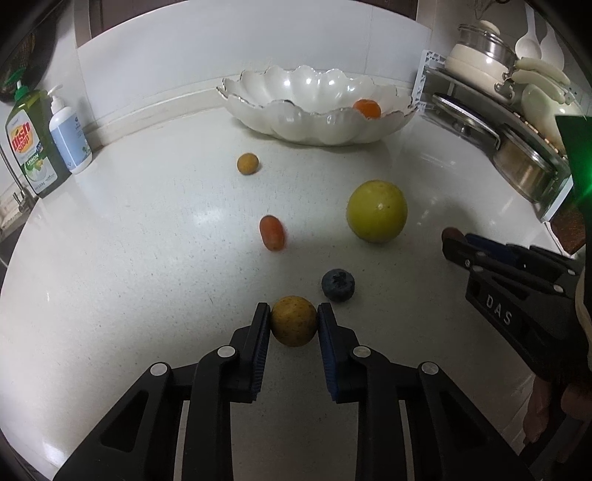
> So how far away from us is the round speckled yellow-brown fruit near column 293, row 325 in this picture? In meters, please.
0.106 metres
> Camera-to-spot at column 240, row 372 range? In meters, please.
0.071 metres
> When you look at this photo, can you tell me which of the two, the spot at column 270, row 312 or the spot at column 303, row 271, is positioned farther away from the camera that took it?
The spot at column 303, row 271
> The spot at column 291, row 133 and the spot at column 396, row 249: which is further from the camera?
The spot at column 291, row 133
> Say whether the spot at column 314, row 397 sits closer to the lens than the spot at column 421, row 242 does. Reply YES or NO.
YES
> Quick check: how far is the spot at column 291, row 133 from the round speckled yellow-brown fruit near column 293, row 325? In meters, please.
0.200 metres
